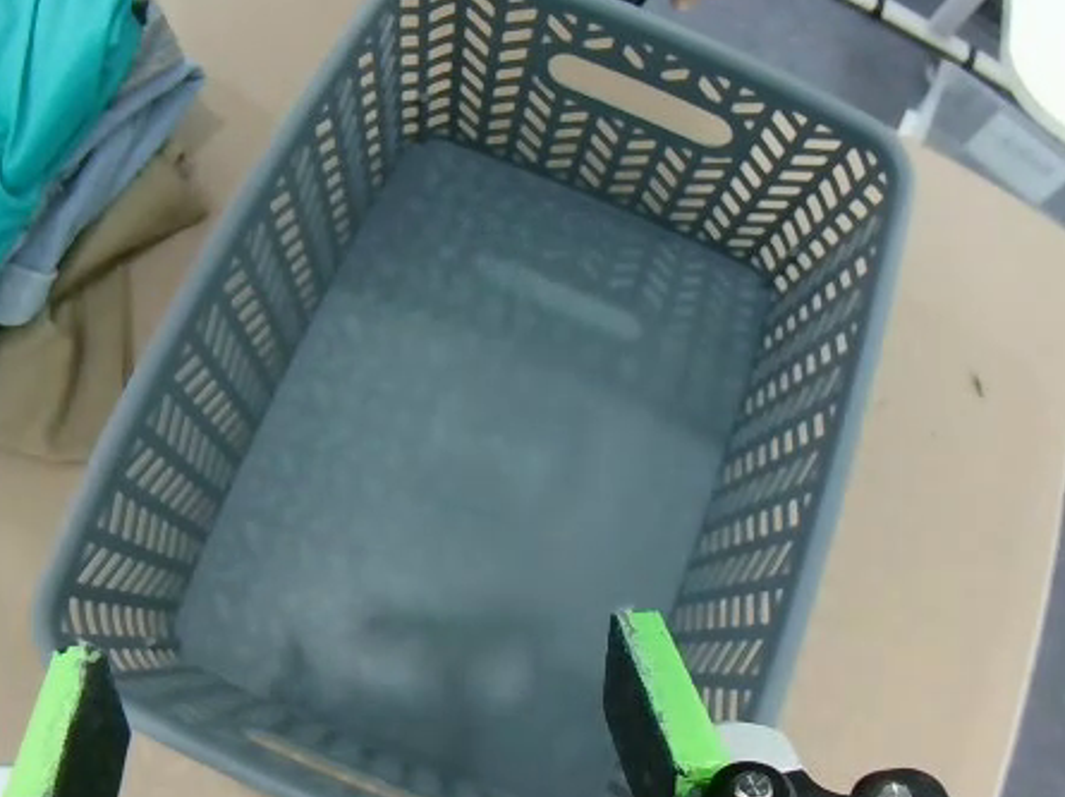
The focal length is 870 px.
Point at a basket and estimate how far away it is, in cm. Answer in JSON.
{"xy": [508, 367], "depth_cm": 40.7}
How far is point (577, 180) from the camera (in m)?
0.430
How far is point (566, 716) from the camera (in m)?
0.369
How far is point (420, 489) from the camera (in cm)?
38.7
